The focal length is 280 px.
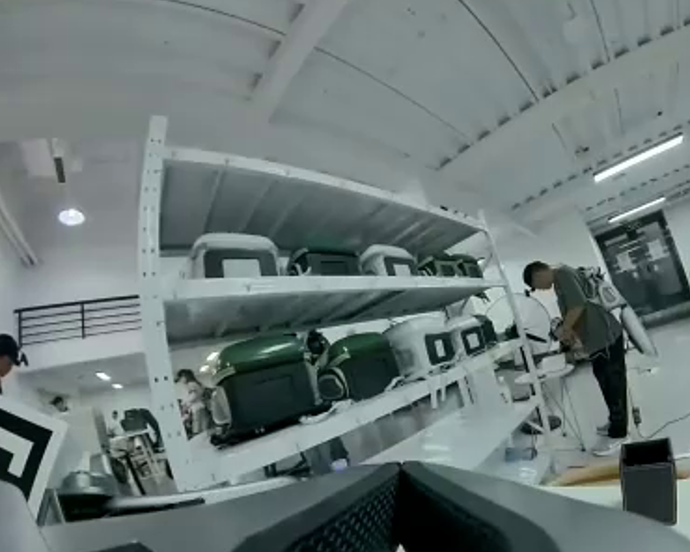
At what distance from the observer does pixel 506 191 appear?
3.32 metres

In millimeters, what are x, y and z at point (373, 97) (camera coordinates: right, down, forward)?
(159, -1274, 1890)

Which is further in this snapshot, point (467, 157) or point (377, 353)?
point (467, 157)

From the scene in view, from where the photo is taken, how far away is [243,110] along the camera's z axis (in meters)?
1.72

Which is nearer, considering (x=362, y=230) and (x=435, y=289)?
(x=435, y=289)

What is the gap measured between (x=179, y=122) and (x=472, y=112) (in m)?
2.14

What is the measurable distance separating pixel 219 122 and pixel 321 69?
2.296ft

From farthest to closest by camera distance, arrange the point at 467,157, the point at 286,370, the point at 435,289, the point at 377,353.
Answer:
1. the point at 467,157
2. the point at 435,289
3. the point at 377,353
4. the point at 286,370

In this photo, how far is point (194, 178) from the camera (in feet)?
2.93

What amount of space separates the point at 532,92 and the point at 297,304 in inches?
97.45

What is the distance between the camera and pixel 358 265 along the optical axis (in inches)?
47.83

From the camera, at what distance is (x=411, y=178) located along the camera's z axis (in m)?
2.53

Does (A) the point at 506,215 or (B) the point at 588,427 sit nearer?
(B) the point at 588,427

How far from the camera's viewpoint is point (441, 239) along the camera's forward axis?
1.88m

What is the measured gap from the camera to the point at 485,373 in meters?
1.86

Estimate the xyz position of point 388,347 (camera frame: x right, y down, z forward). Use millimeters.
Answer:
(172, 290, 1100)

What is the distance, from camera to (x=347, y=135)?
2201 mm

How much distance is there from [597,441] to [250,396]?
2.31 m

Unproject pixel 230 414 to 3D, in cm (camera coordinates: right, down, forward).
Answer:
(-32.8, 36.6, 71.1)

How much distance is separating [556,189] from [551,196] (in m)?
0.14

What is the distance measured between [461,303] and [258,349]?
5.322ft

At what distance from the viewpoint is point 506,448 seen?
4.717 ft

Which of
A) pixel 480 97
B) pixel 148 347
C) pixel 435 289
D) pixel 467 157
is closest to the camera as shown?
pixel 148 347
